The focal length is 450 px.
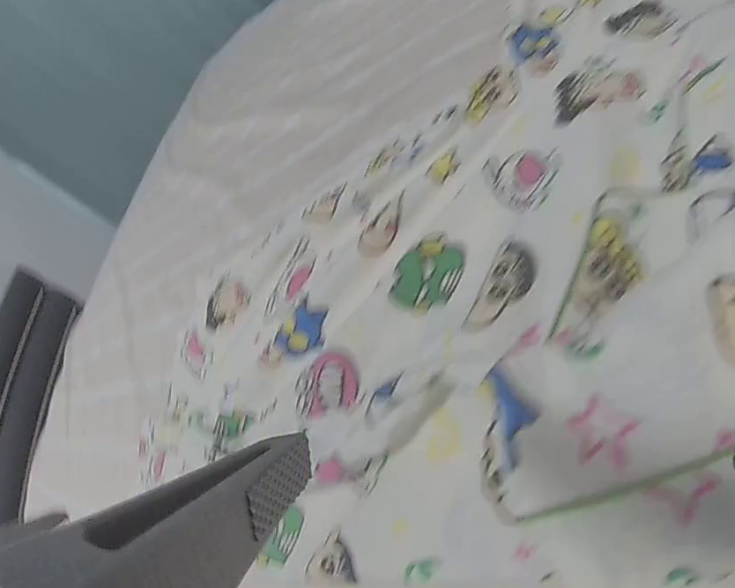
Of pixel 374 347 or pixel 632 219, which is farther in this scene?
pixel 374 347

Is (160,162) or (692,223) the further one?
(160,162)

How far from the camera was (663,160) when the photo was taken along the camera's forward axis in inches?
7.22

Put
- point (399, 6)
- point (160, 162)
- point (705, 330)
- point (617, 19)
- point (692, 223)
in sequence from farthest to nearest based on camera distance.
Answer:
point (160, 162) > point (399, 6) > point (617, 19) > point (692, 223) > point (705, 330)

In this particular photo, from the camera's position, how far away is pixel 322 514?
0.249m

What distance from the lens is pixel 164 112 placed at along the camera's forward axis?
187.2 centimetres

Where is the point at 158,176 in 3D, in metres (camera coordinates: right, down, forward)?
(-0.490, -0.248, 1.030)

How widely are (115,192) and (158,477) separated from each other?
2.294 m

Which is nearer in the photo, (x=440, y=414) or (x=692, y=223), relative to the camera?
(x=692, y=223)

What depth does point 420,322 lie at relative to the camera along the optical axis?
26.9 cm

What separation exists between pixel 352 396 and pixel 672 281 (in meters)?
0.187

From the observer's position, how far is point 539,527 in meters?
0.164

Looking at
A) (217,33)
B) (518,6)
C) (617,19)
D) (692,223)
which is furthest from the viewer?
(217,33)

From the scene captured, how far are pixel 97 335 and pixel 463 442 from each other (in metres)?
0.793

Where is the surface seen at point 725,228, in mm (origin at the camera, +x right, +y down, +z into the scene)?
(139, -22, 142)

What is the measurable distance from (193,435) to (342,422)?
151 millimetres

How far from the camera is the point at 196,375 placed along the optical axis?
1.427 feet

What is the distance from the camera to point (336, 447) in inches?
9.99

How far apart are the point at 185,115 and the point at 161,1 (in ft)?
2.222

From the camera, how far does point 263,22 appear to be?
3.850 ft

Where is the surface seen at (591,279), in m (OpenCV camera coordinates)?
(0.095, -0.004, 0.179)

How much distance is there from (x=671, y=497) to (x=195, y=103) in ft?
4.408

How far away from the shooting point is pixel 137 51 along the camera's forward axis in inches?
64.53
